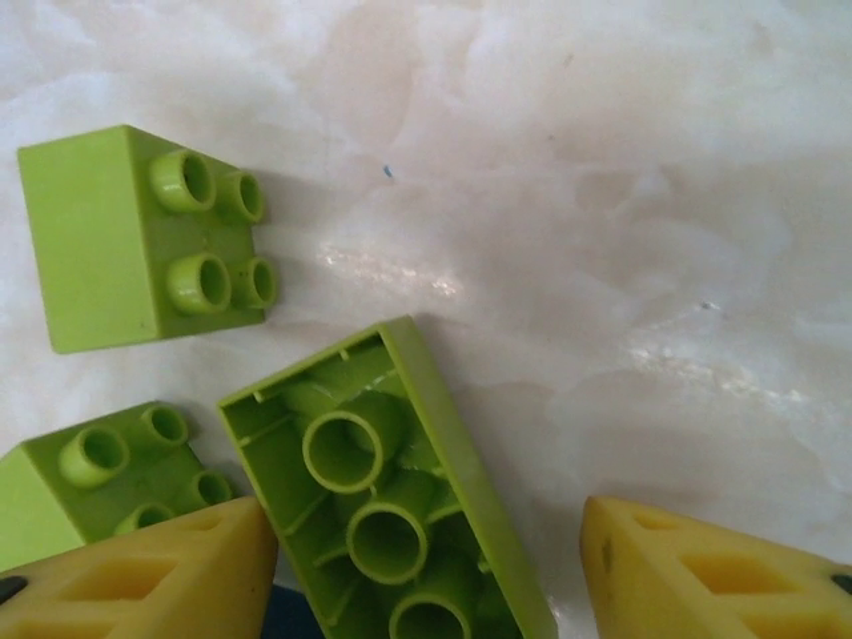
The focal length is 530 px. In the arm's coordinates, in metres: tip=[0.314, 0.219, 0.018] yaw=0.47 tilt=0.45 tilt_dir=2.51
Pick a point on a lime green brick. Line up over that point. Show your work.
Lime green brick: pixel (143, 220)
Where the gripper would land: (429, 523)
Offset right in the picture ~ -0.037 m
Offset up in the picture ~ 0.051 m
Picture right, in the arm's axes = (cos(yaw), sin(yaw)) = (cos(0.47), sin(0.47)) = (0.892, 0.453)
Picture up, in the arm's axes = (-sin(yaw), cos(yaw)) = (-0.453, 0.892)
Move = offset right * picture right + offset up * picture up = -0.037 * (0.892, 0.453) + 0.051 * (-0.453, 0.892) = (-0.056, 0.029) m
Goal = tip + move = (0.314, 0.219) + (-0.056, 0.029) = (0.258, 0.248) m
Length of the move = sqrt((-0.056)**2 + 0.029**2) = 0.063 m
Lined up before moving (within 0.02 m)? 0.063 >= 0.02, so no
